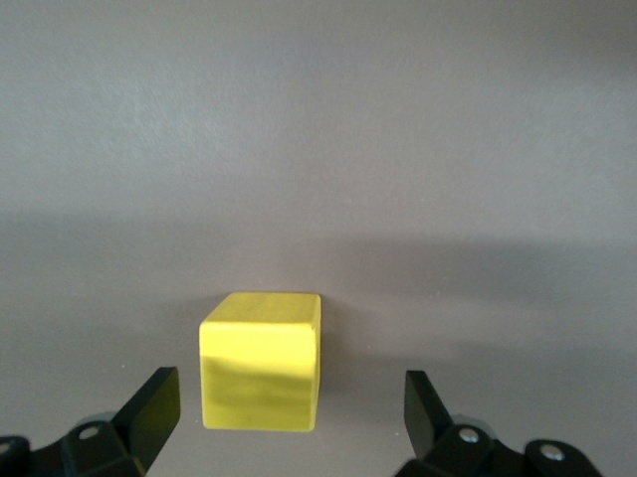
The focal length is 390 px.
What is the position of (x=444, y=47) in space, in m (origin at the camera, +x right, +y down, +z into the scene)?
(0.060, -0.095, 0.187)

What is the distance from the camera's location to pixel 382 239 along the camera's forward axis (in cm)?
20.2

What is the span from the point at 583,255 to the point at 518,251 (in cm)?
3.4

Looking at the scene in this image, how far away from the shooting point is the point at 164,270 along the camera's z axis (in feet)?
0.686

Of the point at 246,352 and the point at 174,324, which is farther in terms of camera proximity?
the point at 174,324

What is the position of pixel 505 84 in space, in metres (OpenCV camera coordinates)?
(0.091, -0.077, 0.189)

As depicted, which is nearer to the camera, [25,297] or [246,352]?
[246,352]

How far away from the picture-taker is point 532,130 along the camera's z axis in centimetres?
19.2

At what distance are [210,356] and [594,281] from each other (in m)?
0.197

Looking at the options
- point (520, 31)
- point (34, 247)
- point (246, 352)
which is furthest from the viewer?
point (34, 247)

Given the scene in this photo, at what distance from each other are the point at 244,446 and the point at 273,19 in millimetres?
233

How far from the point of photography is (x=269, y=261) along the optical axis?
8.13 inches

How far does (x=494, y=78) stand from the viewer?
18.9 cm

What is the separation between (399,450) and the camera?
219 mm

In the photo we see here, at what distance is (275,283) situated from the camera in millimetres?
208

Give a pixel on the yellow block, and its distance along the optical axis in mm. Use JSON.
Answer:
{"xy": [261, 361], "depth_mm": 163}

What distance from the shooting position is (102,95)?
0.646 feet

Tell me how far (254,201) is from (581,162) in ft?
0.551
